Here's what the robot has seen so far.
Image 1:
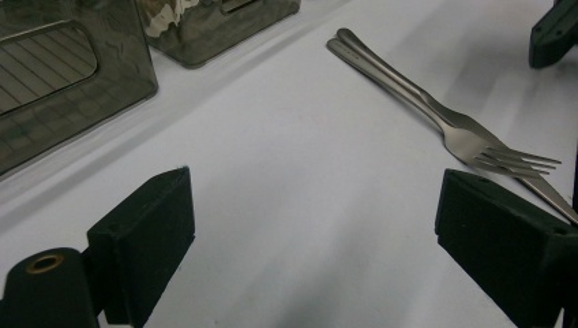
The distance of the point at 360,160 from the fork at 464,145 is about 7.7 centimeters.
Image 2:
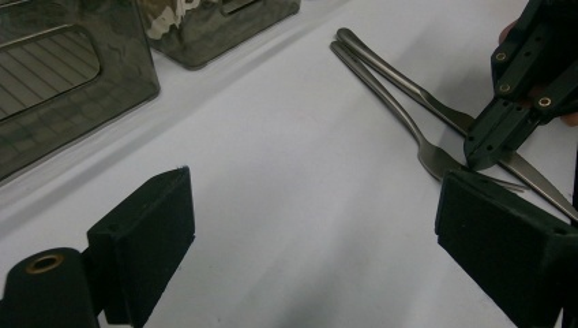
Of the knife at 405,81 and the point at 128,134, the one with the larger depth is the knife at 405,81.
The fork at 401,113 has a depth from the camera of 21.5 centimeters.
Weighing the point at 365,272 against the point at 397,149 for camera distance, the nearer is the point at 365,272.
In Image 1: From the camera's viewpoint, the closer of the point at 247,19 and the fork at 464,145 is the fork at 464,145.
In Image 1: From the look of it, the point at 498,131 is 21.8 centimeters from the camera.
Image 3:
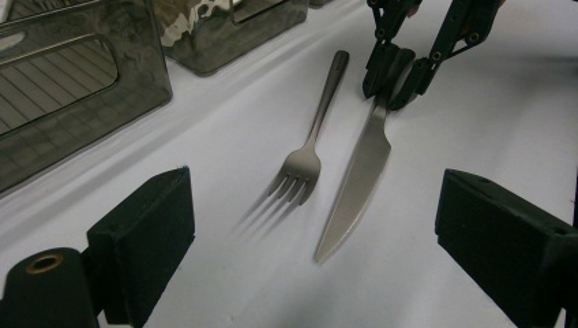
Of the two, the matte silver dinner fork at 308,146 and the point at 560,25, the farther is the point at 560,25.
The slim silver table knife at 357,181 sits 18.5 centimeters from the camera.
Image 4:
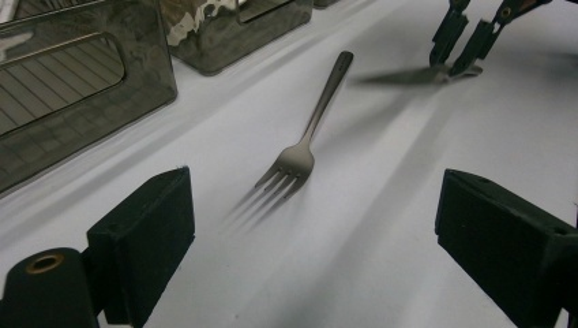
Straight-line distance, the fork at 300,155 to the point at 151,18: 12.0 centimeters.
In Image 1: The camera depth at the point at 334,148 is 19.3 centimeters.
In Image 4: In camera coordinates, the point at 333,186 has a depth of 18.2 centimeters.
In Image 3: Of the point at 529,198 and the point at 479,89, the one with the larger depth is the point at 479,89.
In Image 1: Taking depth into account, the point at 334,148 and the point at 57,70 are 20.4 centimeters apart.
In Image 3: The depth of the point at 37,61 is 23.0 centimeters.
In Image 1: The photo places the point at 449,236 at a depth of 8.8 centimeters.
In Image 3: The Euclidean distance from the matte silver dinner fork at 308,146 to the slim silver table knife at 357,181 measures 4.0 centimeters.
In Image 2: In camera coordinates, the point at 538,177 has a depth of 18.5 centimeters.
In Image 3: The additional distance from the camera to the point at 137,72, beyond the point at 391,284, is 3.8 centimeters.
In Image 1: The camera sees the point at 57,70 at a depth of 21.0 centimeters.
